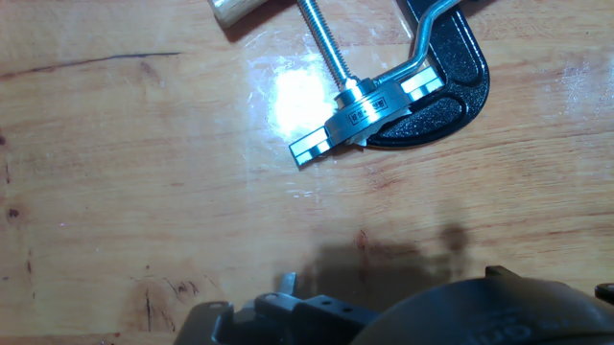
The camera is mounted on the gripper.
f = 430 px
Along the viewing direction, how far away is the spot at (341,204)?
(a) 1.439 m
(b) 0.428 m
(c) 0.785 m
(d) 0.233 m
(b)
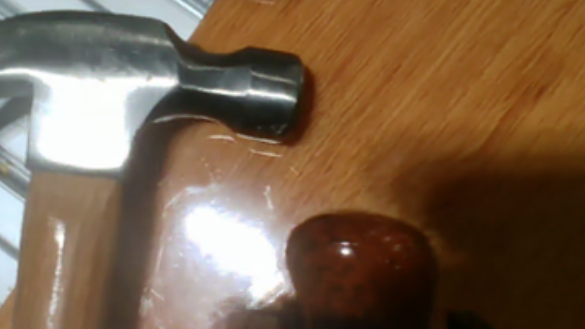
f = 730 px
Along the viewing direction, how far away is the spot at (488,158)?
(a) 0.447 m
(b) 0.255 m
(b)
